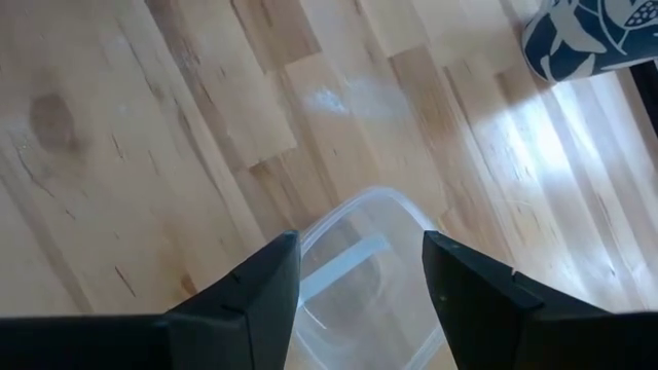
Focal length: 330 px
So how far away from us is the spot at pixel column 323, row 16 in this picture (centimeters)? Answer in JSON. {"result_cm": 22.3}
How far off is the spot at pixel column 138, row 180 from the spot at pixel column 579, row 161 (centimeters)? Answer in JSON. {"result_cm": 35.1}
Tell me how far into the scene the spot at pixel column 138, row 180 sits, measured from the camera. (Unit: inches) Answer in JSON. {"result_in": 6.8}
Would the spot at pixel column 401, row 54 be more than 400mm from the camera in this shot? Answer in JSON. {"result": false}
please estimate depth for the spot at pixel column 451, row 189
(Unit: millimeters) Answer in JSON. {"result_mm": 246}
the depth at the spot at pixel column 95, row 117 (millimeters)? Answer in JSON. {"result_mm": 168}
